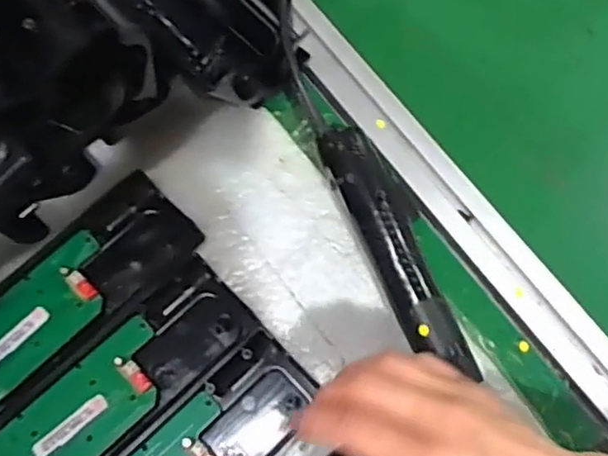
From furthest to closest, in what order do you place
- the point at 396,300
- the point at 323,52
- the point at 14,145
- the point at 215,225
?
the point at 323,52 > the point at 215,225 > the point at 396,300 > the point at 14,145

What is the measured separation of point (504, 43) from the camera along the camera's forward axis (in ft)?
1.840

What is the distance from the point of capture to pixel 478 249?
1.523 feet

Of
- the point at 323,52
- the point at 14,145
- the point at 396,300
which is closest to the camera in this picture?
the point at 14,145

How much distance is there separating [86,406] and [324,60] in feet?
0.989

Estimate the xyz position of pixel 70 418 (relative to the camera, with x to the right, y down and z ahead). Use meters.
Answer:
(-0.143, 0.119, 0.421)

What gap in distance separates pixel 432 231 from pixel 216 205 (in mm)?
159

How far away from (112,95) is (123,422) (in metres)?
0.203

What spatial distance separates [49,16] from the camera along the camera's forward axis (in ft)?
1.258

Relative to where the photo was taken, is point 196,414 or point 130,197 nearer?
point 196,414

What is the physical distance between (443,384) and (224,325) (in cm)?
17.3

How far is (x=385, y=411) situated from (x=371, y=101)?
0.274m

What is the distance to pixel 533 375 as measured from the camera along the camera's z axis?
1.402 ft

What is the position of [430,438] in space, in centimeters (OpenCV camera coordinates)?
(6.0, 9.8, 29.4)

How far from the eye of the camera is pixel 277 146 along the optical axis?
494 millimetres

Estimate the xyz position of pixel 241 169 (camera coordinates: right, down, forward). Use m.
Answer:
(-0.044, -0.043, 0.489)

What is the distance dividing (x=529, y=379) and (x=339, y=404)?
0.585 ft

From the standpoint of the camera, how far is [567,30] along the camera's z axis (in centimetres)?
54.9

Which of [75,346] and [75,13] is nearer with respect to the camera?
[75,13]

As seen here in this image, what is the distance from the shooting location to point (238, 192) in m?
0.480

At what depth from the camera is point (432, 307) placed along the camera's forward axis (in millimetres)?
414

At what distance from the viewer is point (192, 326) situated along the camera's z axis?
1.450 feet

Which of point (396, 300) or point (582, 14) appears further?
point (582, 14)
